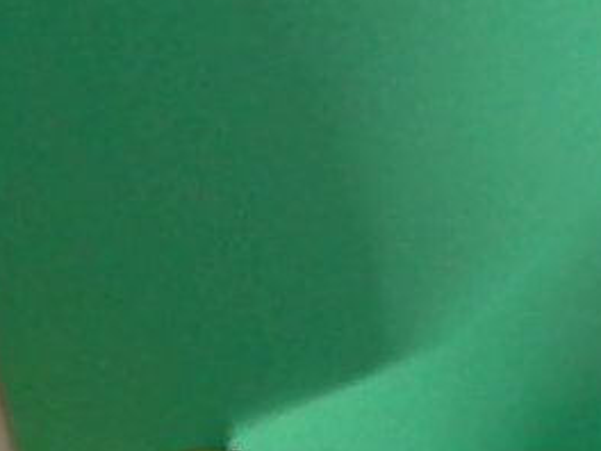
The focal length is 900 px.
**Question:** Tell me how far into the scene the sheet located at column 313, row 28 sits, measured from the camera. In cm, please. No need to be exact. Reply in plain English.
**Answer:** Roughly 8 cm.

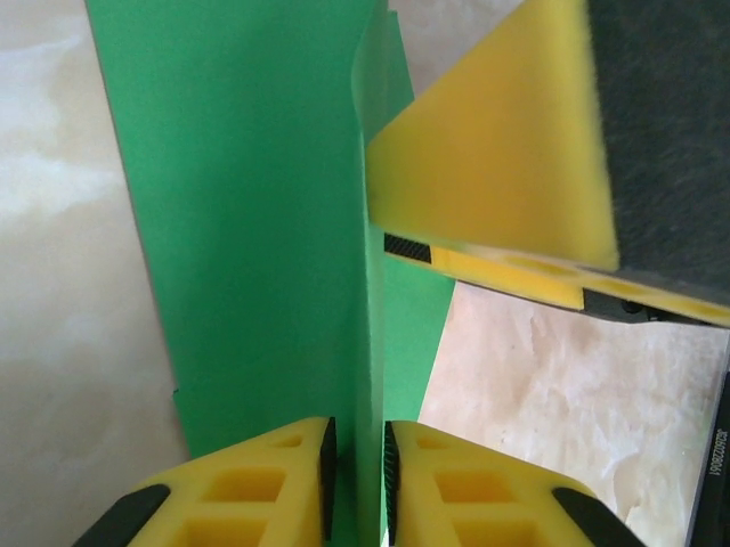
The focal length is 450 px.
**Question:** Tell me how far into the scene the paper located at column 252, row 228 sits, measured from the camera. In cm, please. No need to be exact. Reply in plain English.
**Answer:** Roughly 10 cm.

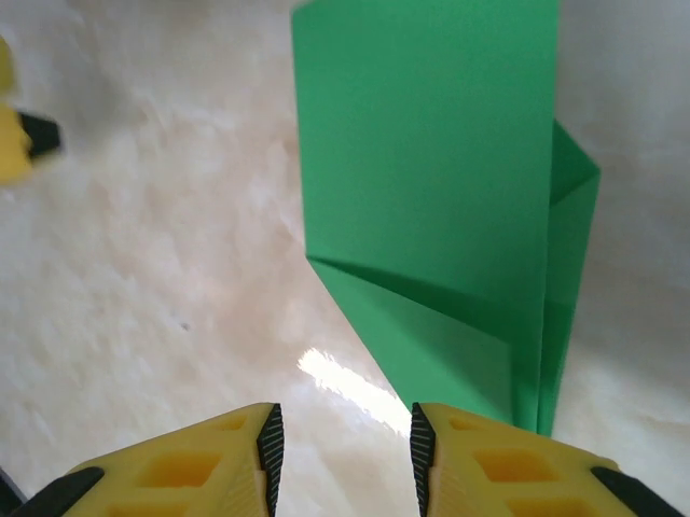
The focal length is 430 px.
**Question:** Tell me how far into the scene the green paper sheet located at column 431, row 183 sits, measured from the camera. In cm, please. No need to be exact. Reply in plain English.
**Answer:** Roughly 15 cm.

